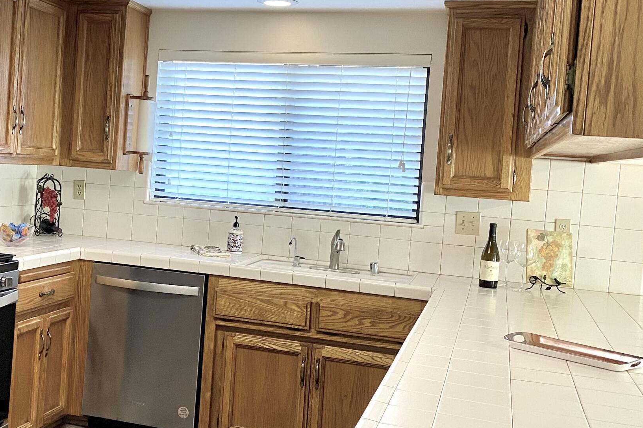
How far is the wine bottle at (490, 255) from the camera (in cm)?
409.2
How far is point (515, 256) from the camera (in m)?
4.038
